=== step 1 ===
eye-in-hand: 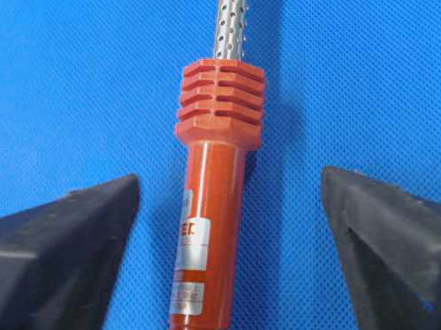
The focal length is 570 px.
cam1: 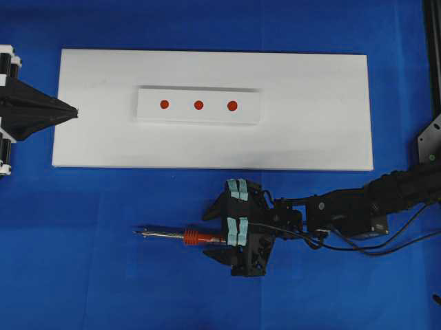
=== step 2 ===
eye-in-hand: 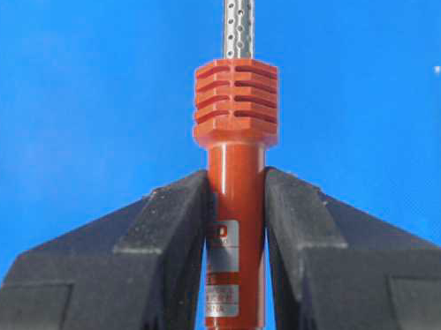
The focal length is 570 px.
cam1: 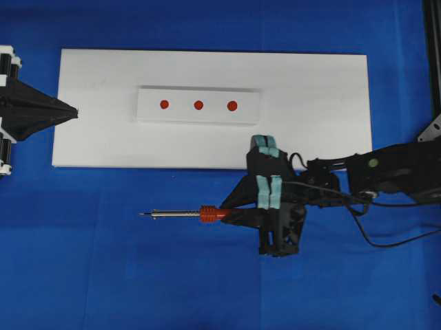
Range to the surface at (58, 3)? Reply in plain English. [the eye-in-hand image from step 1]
Measured from the camera, the surface at (58, 3) is 19.9 cm away.
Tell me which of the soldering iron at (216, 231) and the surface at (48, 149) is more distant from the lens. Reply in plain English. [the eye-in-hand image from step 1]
Of the soldering iron at (216, 231) and the surface at (48, 149), the one farther from the camera is the surface at (48, 149).
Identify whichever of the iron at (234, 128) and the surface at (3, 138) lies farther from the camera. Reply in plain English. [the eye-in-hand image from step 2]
Of the two, the iron at (234, 128) and the surface at (3, 138), the farther is the surface at (3, 138).
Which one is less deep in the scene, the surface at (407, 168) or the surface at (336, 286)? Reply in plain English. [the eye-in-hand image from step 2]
Between the surface at (407, 168) and the surface at (336, 286), the lens is nearest to the surface at (336, 286).
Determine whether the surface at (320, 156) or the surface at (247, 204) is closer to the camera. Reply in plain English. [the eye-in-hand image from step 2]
Between the surface at (320, 156) and the surface at (247, 204), the one closer to the camera is the surface at (247, 204).
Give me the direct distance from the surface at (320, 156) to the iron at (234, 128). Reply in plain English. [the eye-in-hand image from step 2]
Measured in 3D, the distance from the surface at (320, 156) to the iron at (234, 128) is 13.2 cm.
